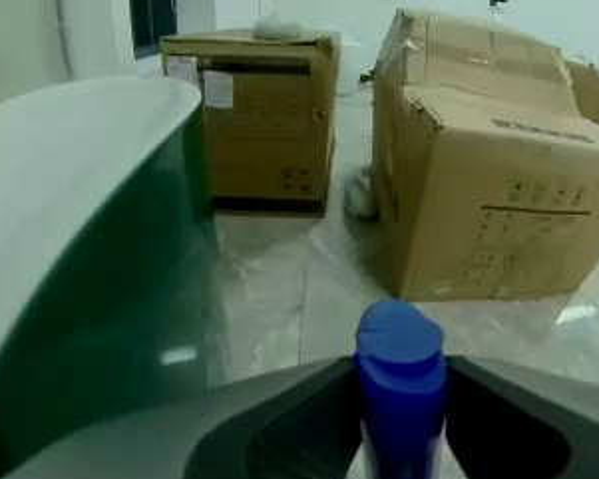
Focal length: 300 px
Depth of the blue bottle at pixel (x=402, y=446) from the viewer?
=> 86 mm or so.
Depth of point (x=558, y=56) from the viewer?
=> 574 mm or so.
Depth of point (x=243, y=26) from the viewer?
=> 1669 mm or so.
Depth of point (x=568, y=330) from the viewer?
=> 538 mm or so.
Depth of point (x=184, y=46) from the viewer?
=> 691 mm or so.
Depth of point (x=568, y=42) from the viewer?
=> 1852 mm or so.
